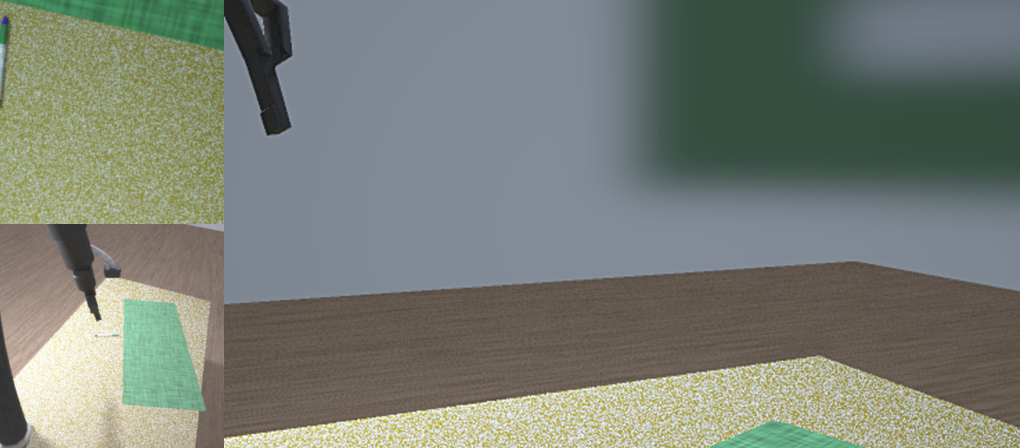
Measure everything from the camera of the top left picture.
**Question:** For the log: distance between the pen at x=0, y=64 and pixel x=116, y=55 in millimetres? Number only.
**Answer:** 127

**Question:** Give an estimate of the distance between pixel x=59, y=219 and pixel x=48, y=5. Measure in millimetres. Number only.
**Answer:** 234

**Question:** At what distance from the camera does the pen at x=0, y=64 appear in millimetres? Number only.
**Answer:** 348

